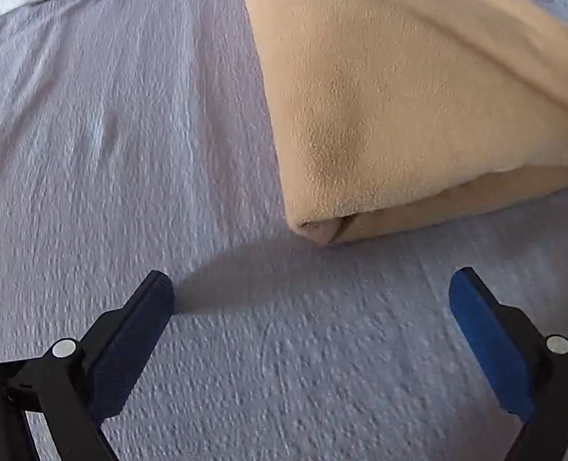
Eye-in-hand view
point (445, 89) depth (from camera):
11.8 cm
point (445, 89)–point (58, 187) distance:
17.7 cm
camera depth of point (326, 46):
12.1 cm
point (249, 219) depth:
14.4 cm
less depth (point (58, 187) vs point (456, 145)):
Point (456, 145)
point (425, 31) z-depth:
12.2 cm
